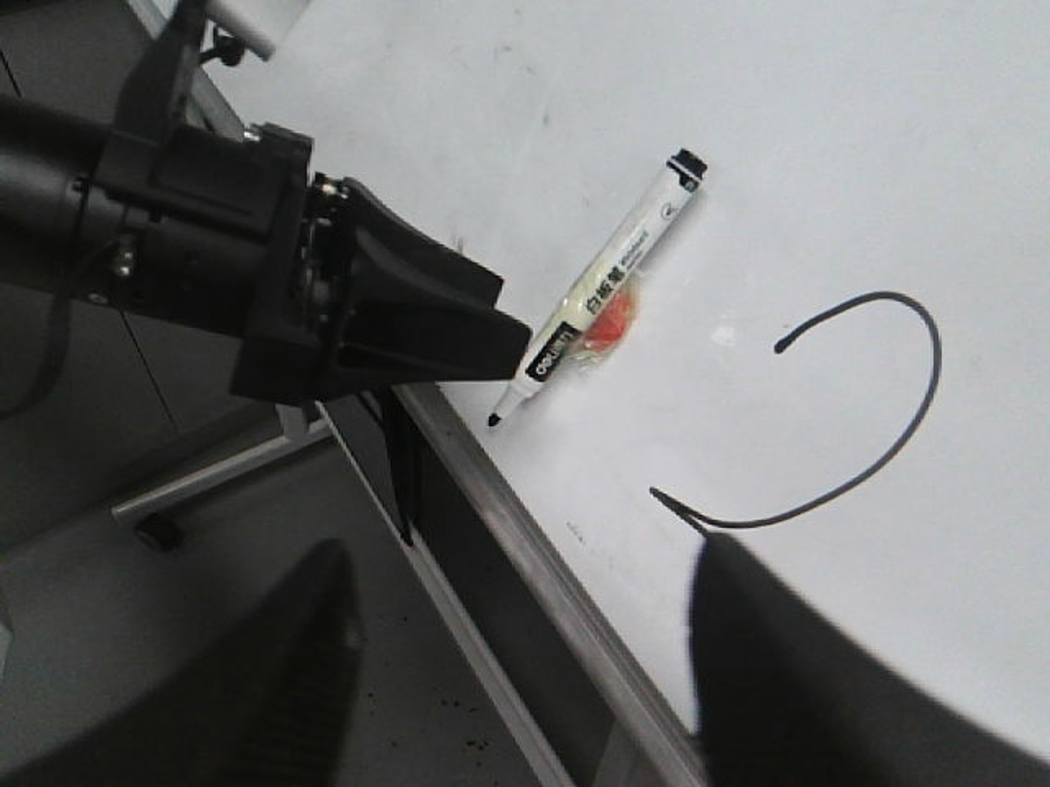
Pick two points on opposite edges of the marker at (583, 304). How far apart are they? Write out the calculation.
Actual span ≈ 14.1 cm
Edge pixels: (492, 425), (695, 157)
Span in the image = √((695 − 492)² + (425 − 157)²) = 336 px
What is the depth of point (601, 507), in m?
0.328
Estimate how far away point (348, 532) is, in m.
1.376
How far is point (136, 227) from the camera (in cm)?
22.8
